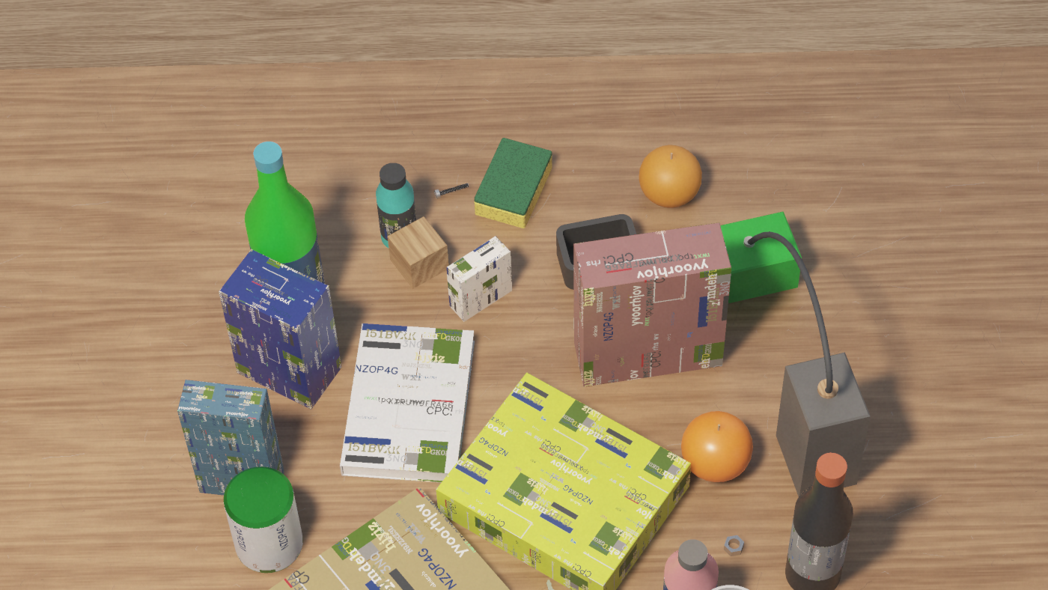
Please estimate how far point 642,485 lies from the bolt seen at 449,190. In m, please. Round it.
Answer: 0.5 m
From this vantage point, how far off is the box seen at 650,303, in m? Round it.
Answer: 2.6 m
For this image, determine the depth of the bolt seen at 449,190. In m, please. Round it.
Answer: 2.8 m
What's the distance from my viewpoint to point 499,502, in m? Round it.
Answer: 2.5 m
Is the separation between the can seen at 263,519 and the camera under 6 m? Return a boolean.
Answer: True
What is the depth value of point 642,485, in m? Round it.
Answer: 2.6 m
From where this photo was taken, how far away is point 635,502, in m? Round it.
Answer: 2.5 m
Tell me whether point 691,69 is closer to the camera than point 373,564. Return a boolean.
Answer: False
